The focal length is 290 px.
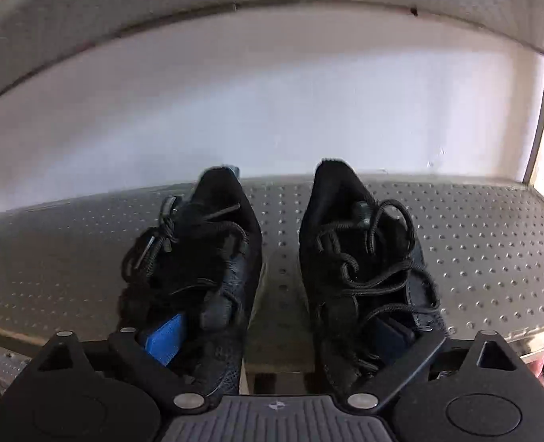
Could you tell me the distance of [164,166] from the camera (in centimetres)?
39.9

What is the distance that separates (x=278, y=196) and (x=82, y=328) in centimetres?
25.1

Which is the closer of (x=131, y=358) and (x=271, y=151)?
(x=131, y=358)

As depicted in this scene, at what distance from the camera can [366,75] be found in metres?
0.31

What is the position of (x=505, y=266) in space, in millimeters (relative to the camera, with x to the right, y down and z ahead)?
(228, 41, 220)

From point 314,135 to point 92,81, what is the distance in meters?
0.32

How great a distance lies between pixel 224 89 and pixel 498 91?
372mm

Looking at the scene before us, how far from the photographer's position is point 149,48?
0.31m

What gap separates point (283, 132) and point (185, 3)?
0.20m

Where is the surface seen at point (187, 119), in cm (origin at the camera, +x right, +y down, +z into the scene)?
(-11.0, -13.3, 35.9)

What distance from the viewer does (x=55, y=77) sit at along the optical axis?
1.060 feet

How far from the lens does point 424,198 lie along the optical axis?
0.32 meters

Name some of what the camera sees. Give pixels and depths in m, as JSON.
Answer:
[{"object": "perforated grey shelf", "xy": [493, 250], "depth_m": 0.240}]

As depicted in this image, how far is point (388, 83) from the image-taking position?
31.2 centimetres

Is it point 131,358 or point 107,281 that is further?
point 107,281

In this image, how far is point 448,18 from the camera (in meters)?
0.25

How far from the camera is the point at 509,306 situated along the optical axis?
184mm

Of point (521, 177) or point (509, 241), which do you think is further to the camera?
point (521, 177)
